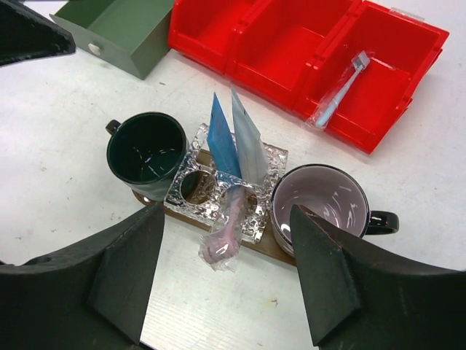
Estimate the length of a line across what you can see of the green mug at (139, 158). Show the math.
Real size ≈ 8.9 cm
Edges: (127, 185), (161, 113)
Apparent size = √((161 - 127)² + (185 - 113)²) = 80 px
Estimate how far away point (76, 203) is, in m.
0.417
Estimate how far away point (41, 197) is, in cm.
42.7
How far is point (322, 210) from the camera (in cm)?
33.7
